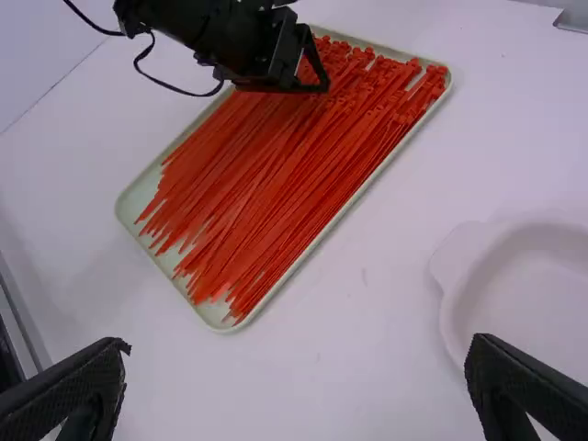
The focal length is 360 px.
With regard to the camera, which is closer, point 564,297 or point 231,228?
point 564,297

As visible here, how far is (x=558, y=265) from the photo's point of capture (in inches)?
10.91

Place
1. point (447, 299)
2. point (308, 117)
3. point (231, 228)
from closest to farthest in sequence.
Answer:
point (447, 299) → point (231, 228) → point (308, 117)

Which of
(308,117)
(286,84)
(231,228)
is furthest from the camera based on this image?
(308,117)

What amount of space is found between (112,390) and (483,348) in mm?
93

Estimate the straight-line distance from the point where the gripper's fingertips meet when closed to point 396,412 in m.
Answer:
0.219

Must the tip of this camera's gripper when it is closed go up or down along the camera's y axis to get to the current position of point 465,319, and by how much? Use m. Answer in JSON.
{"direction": "down", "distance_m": 0.036}

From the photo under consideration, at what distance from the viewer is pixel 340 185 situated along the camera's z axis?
0.369 metres

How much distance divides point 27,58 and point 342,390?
0.759 meters

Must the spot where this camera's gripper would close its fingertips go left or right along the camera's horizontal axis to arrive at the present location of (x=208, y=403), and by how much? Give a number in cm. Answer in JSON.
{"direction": "left", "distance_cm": 7.8}

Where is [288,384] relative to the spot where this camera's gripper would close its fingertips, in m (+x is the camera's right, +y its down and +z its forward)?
(-0.007, 0.100, 0.209)

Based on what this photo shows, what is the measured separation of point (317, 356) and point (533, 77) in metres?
0.352

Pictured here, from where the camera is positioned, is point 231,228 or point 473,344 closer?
point 473,344

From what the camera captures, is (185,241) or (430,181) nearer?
(430,181)

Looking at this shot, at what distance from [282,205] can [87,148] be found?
1.200ft

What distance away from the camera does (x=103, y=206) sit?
478 millimetres

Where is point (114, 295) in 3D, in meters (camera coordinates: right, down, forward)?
(-0.204, 0.080, 0.404)

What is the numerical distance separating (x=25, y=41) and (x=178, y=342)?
628 mm

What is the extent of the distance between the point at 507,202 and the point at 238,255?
0.256 meters

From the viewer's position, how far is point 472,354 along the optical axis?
0.092 metres

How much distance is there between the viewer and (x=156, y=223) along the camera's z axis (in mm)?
429

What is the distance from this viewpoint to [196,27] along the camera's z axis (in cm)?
30.8

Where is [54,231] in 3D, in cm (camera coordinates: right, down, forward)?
(-32.7, 1.0, 48.6)

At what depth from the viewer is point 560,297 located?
0.881 feet

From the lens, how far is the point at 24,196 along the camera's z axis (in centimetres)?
54.6

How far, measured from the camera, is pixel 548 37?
385 millimetres

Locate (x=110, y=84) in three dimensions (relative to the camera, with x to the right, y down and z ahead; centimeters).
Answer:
(-31.9, -24.4, 61.8)
